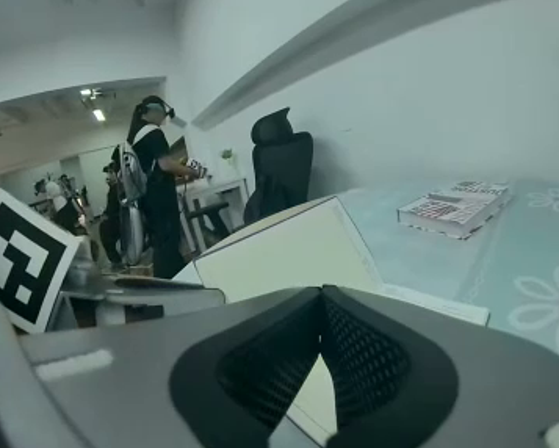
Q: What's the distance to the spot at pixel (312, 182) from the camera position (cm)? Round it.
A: 146cm
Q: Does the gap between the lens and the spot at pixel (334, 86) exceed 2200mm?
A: No
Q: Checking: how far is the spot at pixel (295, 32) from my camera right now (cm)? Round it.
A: 89cm
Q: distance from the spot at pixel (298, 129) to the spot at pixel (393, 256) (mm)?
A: 1177mm
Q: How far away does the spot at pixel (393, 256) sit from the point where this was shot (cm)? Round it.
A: 40cm
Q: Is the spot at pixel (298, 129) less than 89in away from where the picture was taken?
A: Yes
